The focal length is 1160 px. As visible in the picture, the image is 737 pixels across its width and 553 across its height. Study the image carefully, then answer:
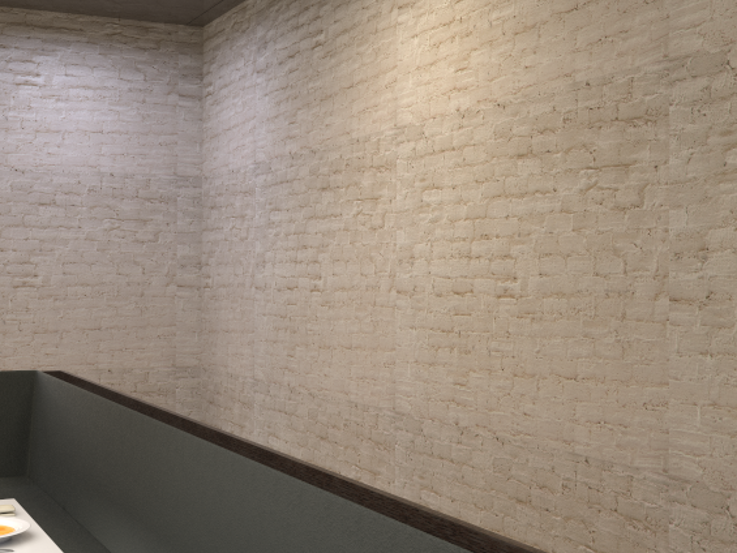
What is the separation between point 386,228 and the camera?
736 centimetres

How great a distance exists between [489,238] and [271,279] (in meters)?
3.26

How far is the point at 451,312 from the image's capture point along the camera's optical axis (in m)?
6.61

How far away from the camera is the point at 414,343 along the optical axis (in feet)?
23.0

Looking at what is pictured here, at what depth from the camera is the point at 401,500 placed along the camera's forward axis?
2732 mm

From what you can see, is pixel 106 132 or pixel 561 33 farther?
pixel 106 132

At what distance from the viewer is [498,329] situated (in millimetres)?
6162

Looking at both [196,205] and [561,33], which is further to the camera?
[196,205]

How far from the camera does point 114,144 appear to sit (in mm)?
10469

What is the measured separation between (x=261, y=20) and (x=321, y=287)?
2.51 m

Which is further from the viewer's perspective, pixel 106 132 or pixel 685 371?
pixel 106 132

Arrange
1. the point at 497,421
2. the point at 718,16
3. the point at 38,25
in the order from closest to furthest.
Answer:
1. the point at 718,16
2. the point at 497,421
3. the point at 38,25

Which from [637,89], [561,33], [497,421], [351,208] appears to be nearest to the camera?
[637,89]

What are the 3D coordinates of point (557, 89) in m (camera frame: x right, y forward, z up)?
(0.93, 5.69, 0.92)

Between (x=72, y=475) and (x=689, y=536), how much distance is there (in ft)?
8.82

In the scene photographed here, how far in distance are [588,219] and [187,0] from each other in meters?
5.45

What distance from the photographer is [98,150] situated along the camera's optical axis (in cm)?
1041

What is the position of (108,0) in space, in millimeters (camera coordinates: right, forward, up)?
(-2213, 9793, 2352)

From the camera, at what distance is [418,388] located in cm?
697

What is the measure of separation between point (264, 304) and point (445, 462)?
3.07 metres

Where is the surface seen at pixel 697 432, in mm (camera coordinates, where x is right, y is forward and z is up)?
(1355, 4791, -642)

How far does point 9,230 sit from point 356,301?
153 inches

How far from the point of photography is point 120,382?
10.5m
